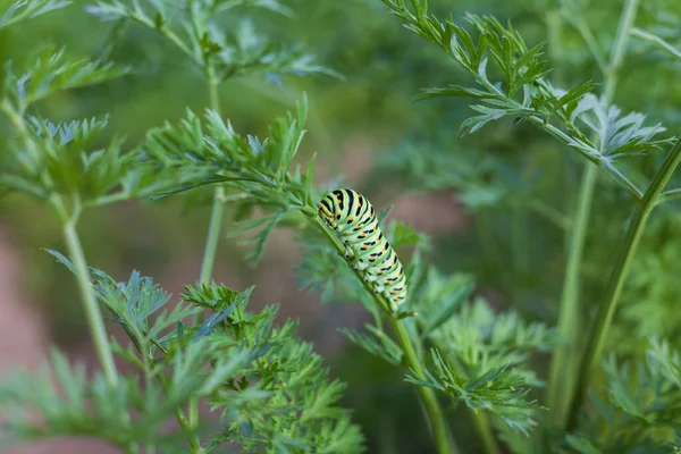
The depth at the surface at x=271, y=186 is 0.228 m.
In camera coordinates, the caterpillar body segment has a depth of 0.260 m.
The depth at the surface at x=507, y=6 is 0.390 m.
From where the picture was taken, the surface at x=645, y=260 is about 0.373 m away.
In this image, the depth of the surface at x=454, y=162 is roughly 0.390 m.
Between the caterpillar body segment near x=364, y=242 and the surface at x=271, y=186, the distance is 0.042 m.
